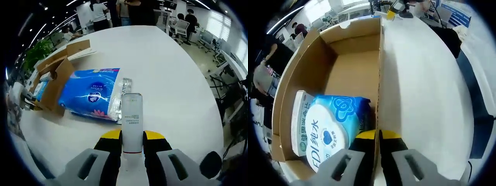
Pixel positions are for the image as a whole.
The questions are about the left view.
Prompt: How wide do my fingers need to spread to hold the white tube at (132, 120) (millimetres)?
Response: 27 mm

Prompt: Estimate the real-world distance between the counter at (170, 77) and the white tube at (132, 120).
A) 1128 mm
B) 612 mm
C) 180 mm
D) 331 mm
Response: C

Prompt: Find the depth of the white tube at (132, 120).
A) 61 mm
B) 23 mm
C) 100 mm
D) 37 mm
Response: C

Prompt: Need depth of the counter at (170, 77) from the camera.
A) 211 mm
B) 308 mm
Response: A

